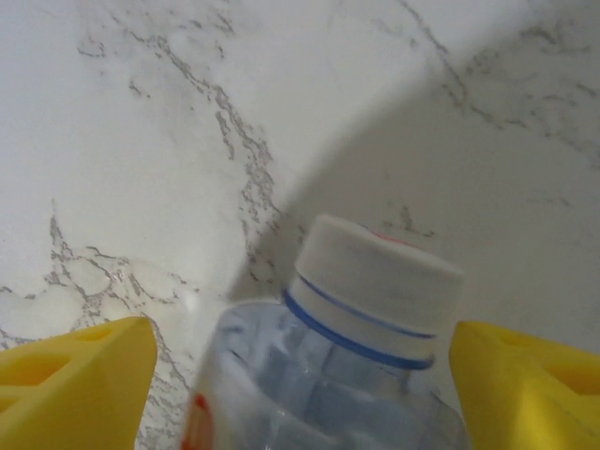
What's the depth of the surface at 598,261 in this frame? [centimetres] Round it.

Depth: 11 centimetres.

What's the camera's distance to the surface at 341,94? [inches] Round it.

4 inches or so.

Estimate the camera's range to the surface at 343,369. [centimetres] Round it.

About 8 centimetres from the camera.

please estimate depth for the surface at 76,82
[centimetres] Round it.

Roughly 9 centimetres from the viewpoint.

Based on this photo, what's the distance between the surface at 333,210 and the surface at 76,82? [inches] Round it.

That's roughly 3 inches.

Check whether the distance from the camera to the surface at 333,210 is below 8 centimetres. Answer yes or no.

No.

